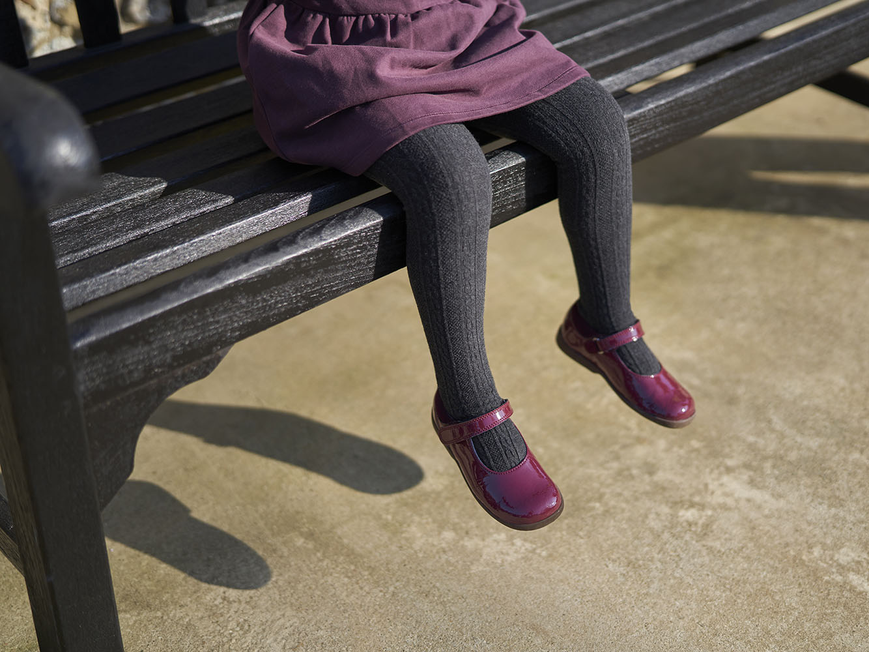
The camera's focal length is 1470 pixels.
how wide the burgundy patent shoe located at column 499, row 488 is? Roughly is fine. Write numbers in words.
fifty-eight millimetres
please estimate depth for the burgundy patent shoe located at column 499, row 488
Roughly is fine. Write numbers in words.
one thousand one hundred sixty-three millimetres
